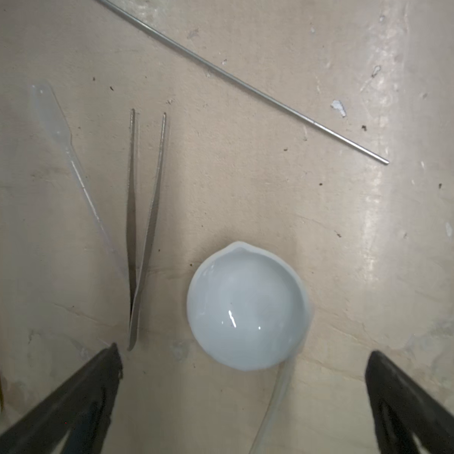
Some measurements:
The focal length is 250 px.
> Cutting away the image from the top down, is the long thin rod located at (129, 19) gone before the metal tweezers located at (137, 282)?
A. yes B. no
A.
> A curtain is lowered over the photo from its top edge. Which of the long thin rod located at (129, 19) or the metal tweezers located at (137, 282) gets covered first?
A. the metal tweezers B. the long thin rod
B.
